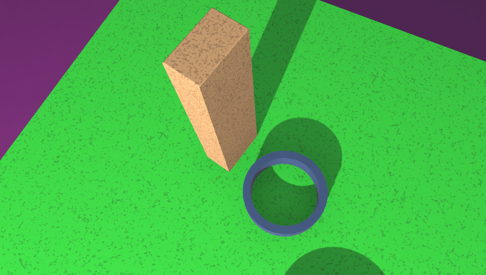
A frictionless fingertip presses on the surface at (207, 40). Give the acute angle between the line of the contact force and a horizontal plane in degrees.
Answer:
90°.
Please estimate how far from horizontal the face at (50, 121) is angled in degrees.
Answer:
0°.
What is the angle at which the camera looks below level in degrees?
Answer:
69°.
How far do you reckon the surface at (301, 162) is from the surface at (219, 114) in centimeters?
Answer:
15.3 cm.
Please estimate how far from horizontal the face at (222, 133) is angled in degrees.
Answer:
90°.
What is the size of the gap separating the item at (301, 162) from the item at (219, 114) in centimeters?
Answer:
2.2 cm.
